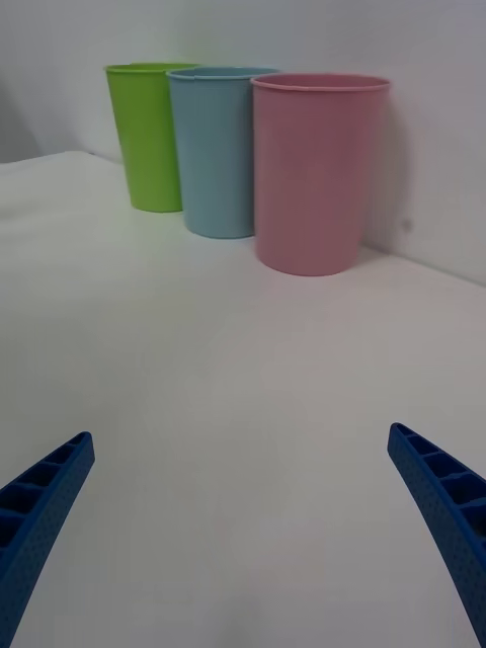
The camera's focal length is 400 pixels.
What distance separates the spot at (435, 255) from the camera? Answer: 0.544 m
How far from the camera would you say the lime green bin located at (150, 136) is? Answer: 0.637 m
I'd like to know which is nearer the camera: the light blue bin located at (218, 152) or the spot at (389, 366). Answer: the spot at (389, 366)
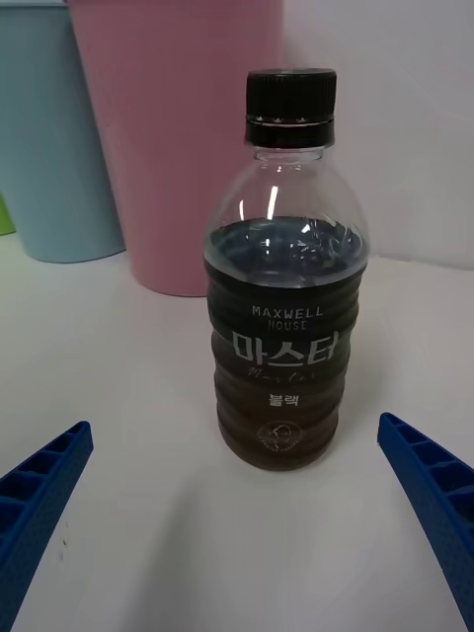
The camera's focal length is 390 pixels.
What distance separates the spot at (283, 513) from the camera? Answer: 0.191 m
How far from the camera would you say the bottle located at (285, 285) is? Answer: 0.138 m
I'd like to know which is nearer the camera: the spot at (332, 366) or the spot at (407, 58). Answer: the spot at (332, 366)
